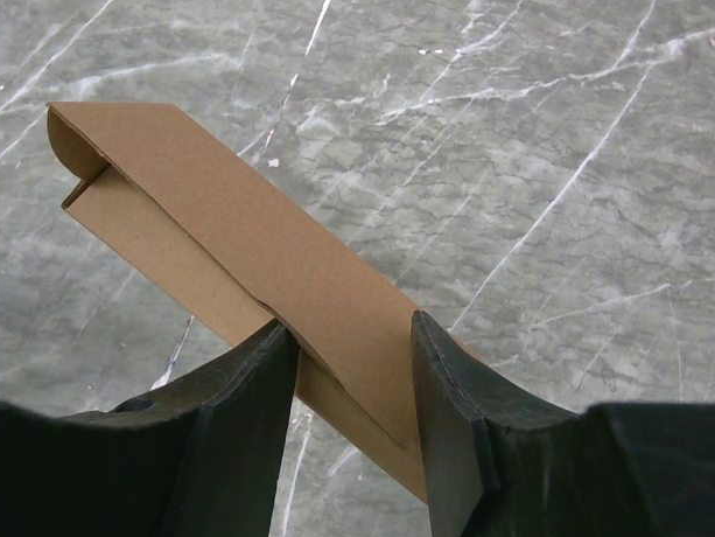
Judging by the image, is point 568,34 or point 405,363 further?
point 568,34

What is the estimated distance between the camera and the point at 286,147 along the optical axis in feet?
0.896

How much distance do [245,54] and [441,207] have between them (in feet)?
0.506

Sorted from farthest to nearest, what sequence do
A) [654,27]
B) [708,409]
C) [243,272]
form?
1. [654,27]
2. [243,272]
3. [708,409]

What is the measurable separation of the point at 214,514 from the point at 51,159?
0.263 m

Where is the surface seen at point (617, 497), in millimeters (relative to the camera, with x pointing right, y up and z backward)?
(18, -16, -31)

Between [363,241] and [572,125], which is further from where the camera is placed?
[572,125]

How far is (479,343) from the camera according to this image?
0.255 meters

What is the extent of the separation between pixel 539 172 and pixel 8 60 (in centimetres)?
32.5

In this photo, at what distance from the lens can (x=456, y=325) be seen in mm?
256

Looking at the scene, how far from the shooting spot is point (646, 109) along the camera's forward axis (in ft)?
0.965

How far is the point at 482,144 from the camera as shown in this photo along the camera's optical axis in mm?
281

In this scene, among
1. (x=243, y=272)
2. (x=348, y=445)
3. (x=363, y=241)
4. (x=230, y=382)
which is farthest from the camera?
(x=363, y=241)

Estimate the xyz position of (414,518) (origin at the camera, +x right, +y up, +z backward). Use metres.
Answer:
(0.029, -0.128, -0.233)

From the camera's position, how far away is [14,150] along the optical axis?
263 mm

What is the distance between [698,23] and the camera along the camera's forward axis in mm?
312

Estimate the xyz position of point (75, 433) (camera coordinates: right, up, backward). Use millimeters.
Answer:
(-26, -15, -43)

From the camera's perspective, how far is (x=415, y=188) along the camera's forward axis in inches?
10.72

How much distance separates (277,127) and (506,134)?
14.2cm

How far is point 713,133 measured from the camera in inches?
11.55

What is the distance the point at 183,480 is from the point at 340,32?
0.960ft

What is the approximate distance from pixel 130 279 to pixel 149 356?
0.143ft

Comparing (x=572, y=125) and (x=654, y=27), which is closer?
(x=572, y=125)
